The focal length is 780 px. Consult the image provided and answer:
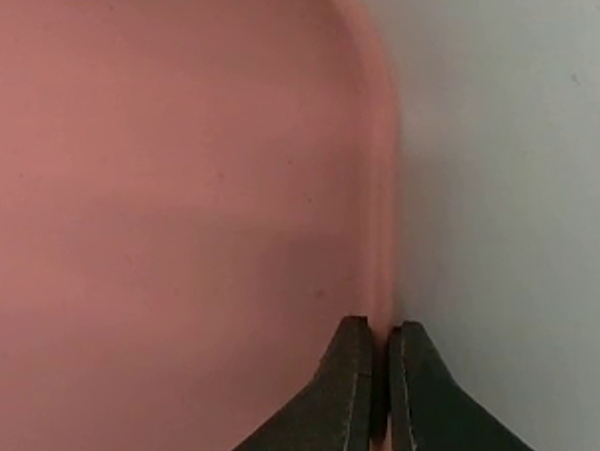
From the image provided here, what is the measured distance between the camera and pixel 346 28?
144 millimetres

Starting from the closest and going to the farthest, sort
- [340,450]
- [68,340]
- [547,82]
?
[340,450] → [547,82] → [68,340]

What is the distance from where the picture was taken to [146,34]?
0.525 ft

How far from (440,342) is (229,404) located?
0.047m

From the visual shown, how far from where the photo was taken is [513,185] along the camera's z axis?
13.8cm

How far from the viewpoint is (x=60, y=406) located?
18.2cm

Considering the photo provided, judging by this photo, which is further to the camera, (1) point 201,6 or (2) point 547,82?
(1) point 201,6

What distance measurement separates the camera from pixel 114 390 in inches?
6.92

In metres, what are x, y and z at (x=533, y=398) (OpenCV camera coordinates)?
(0.044, 0.033, 0.144)

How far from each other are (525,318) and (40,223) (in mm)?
104

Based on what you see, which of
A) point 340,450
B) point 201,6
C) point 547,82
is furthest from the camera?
point 201,6

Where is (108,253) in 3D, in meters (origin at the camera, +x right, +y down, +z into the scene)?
(-0.040, 0.006, 0.171)

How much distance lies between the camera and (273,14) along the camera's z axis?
0.490 ft

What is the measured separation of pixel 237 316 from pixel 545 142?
0.231ft

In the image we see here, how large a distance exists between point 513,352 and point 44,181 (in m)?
0.104

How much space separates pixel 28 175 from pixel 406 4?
9.0cm

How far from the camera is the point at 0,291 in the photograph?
18.3cm

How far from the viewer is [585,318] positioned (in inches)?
5.40

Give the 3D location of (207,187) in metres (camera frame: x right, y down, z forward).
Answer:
(-0.018, -0.008, 0.160)

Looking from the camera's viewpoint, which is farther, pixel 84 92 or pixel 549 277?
pixel 84 92

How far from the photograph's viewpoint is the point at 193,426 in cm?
17.0

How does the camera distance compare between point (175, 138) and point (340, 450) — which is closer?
point (340, 450)
